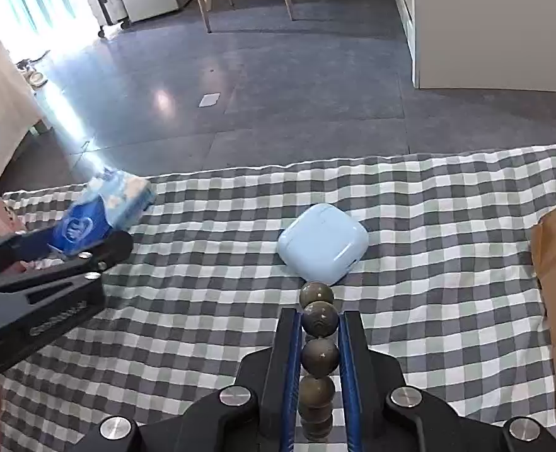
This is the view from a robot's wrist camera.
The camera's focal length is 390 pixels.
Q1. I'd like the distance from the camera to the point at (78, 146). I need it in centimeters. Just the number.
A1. 143.1

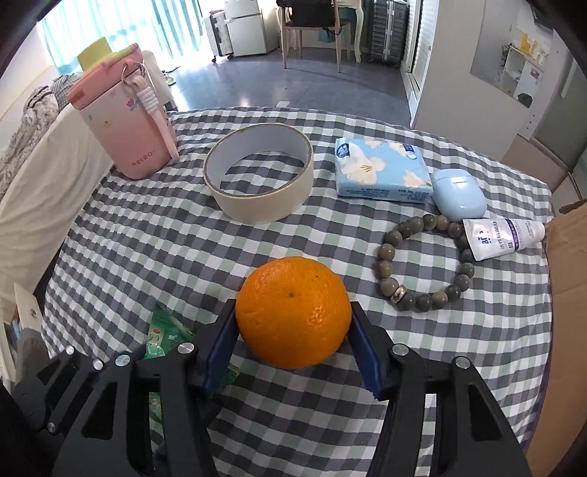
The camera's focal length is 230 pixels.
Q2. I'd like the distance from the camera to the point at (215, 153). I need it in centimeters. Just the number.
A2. 16.0

